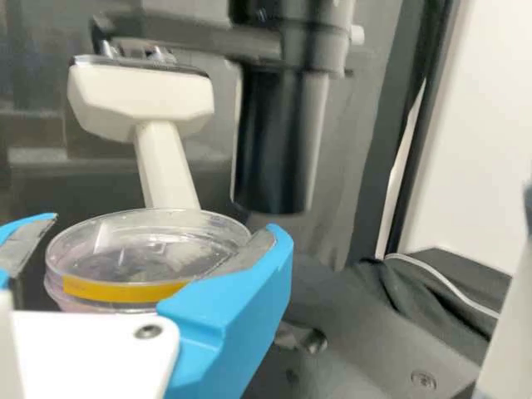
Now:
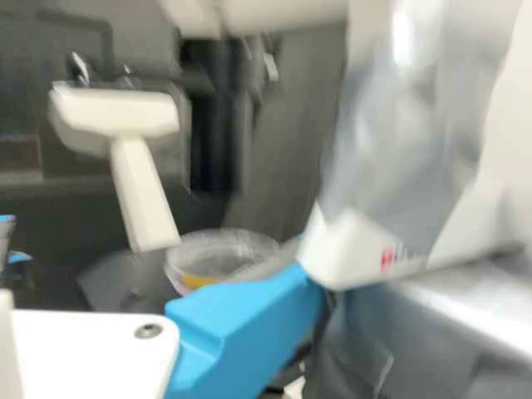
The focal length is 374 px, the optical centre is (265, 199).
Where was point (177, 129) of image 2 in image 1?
[213, 116]
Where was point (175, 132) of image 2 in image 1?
[211, 119]
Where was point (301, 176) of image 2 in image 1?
[339, 173]
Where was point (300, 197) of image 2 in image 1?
[336, 195]
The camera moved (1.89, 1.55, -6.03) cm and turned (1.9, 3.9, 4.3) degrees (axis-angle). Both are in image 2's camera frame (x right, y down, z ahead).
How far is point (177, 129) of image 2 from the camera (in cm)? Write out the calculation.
Same point in image 1: (213, 116)
Lens distortion: small
Corrected for the turn = (213, 116) rotated by (-1.9, -3.9, -4.3) degrees = (182, 133)
Shift in x = 182 - 177 = 5 px, too small to triangulate
Depth by eye ≈ 46.7 cm
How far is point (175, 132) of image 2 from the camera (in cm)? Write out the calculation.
Same point in image 1: (211, 119)
Lens distortion: small
Corrected for the turn = (211, 119) rotated by (-1.9, -3.9, -4.3) degrees = (180, 136)
Shift in x = 180 - 175 = 5 px, too small to triangulate
Depth by eye ≈ 46.7 cm
